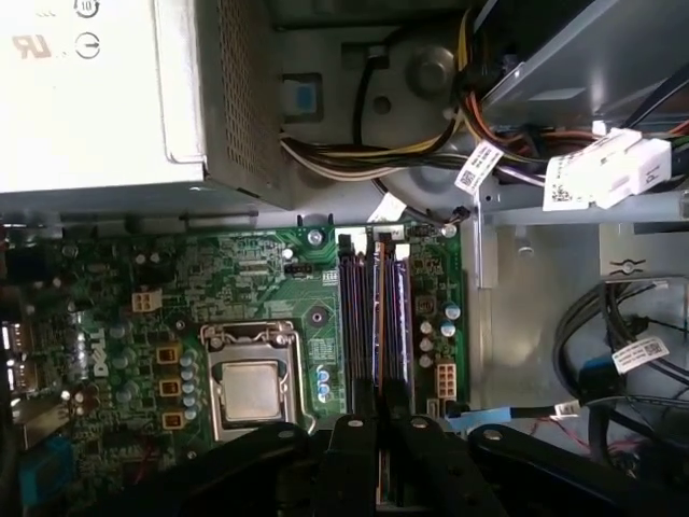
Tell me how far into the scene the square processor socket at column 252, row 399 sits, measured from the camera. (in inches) 9.1 inches from the camera.
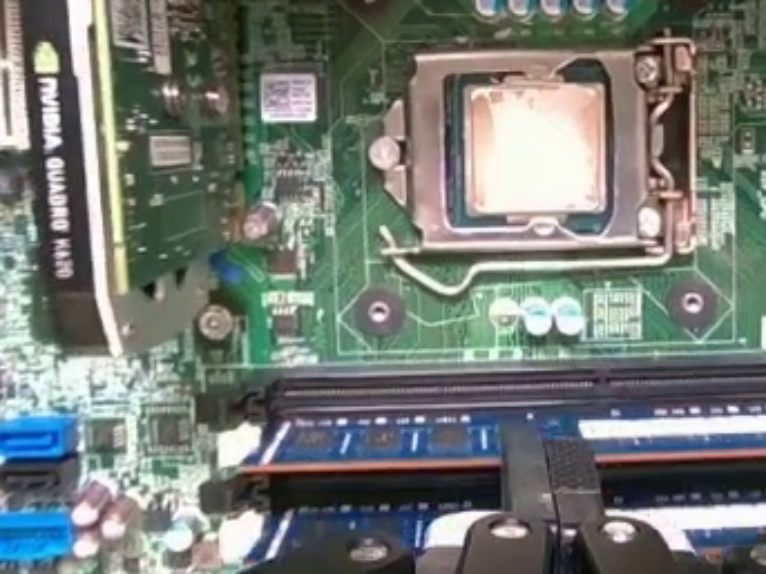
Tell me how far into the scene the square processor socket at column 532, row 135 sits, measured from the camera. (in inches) 8.0 inches from the camera.
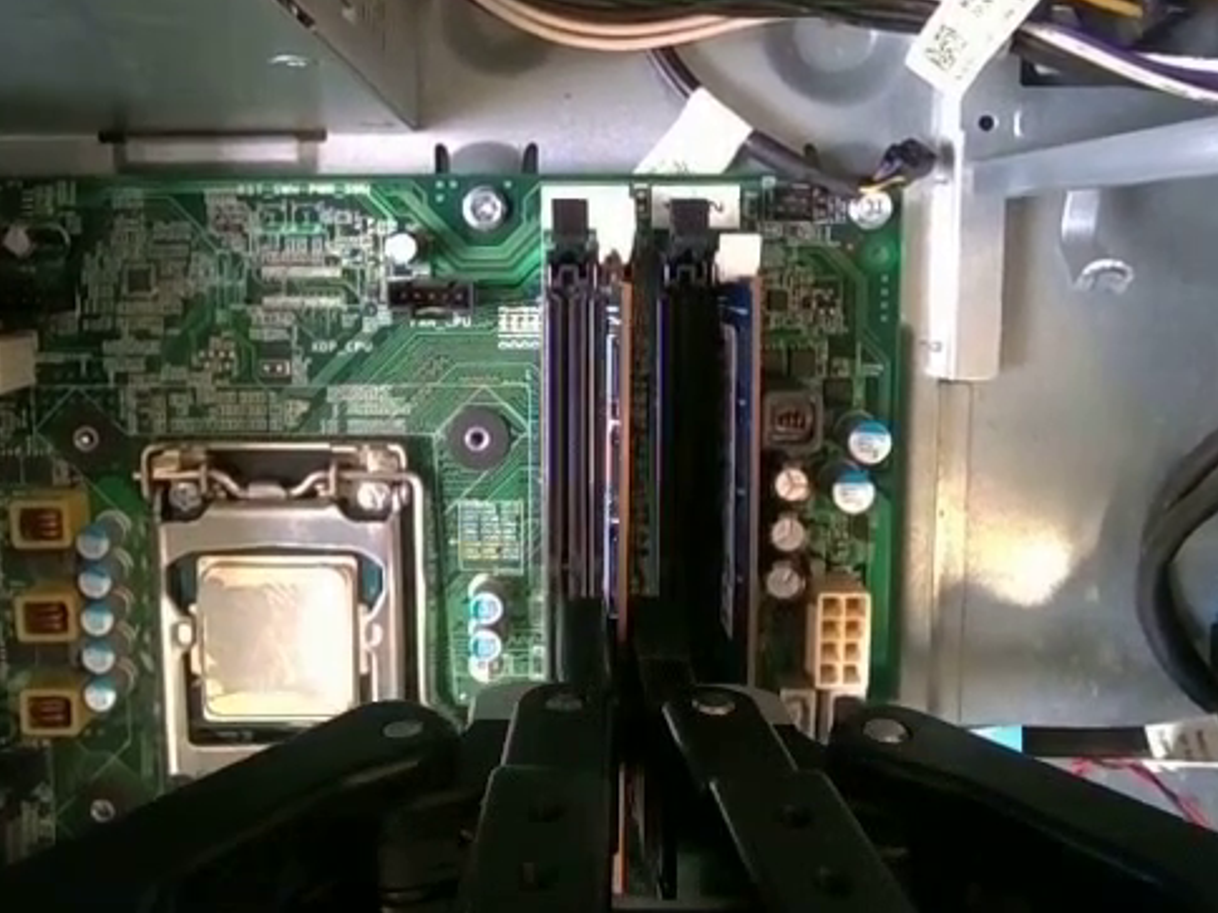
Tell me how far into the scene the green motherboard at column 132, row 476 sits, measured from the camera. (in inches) 7.5 inches from the camera.
